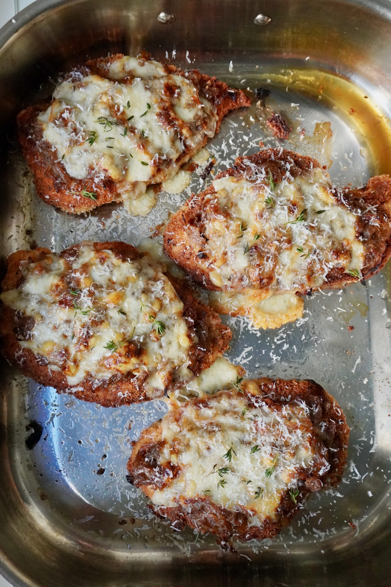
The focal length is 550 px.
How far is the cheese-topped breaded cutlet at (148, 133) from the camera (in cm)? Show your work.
Opposite edges: (38, 195), (225, 83)
Real span ≈ 16.4 cm
Span in the image = sqrt((225 - 38)^2 + (195 - 83)^2) = 218 px
Depth = focal length * real span / span in the image = 550 * 16.4 / 218 = 41.4 cm
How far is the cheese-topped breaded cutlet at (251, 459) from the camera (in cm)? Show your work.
Opposite edges: (127, 463), (345, 463)
Real span ≈ 16.2 cm
Span in the image = 345 - 127 = 218 px
Depth = focal length * real span / span in the image = 550 * 16.2 / 218 = 40.9 cm
